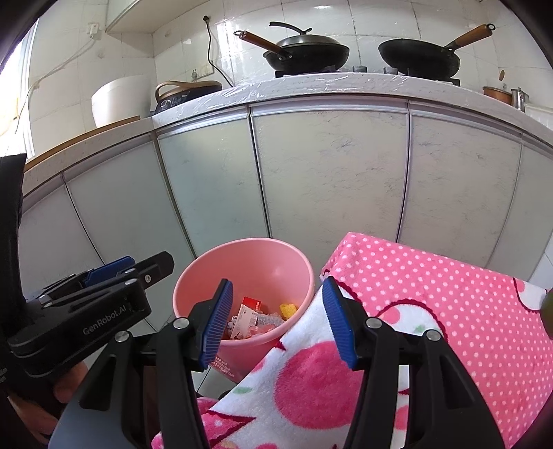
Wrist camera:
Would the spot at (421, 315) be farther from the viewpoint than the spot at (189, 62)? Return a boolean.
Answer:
False
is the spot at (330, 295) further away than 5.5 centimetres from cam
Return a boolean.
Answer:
True
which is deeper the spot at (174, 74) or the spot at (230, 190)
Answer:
The spot at (174, 74)
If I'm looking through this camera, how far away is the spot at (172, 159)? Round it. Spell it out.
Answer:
Sixty-four centimetres
